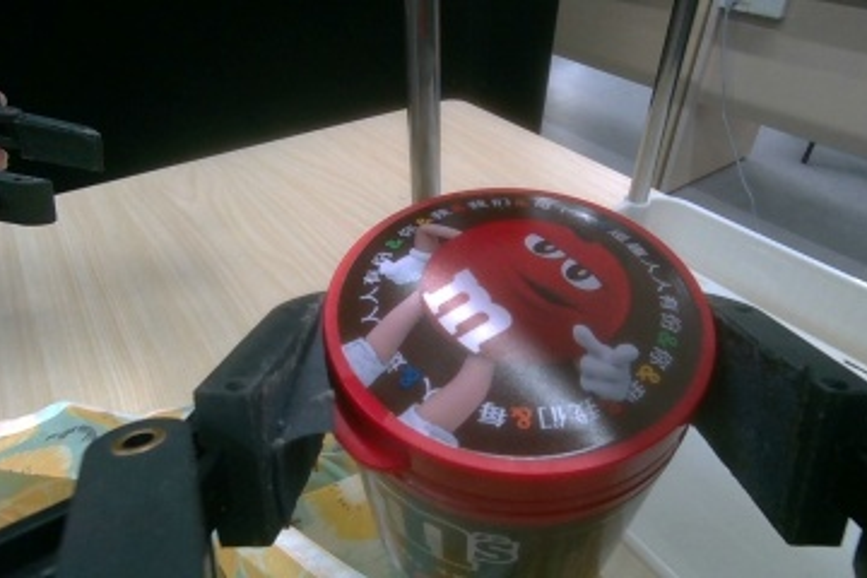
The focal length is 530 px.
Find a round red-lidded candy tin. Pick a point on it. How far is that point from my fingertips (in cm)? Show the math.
Where the fingertips would meet: pixel (502, 319), depth: about 11.2 cm
Round red-lidded candy tin: pixel (521, 328), depth: about 8.2 cm
Ahead = object depth - fingertip depth = 8.2 - 11.2 = -3.0 cm
Right of the fingertips: about 0.1 cm
Down from the fingertips: about 0.0 cm
Distance = sqrt(ahead^2 + right^2 + down^2) = sqrt((-3.0)^2 + 0.1^2 + 0.0^2) = 3.0 cm
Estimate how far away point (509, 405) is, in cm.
7.2
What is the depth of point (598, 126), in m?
2.242
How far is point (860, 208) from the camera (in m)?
1.798
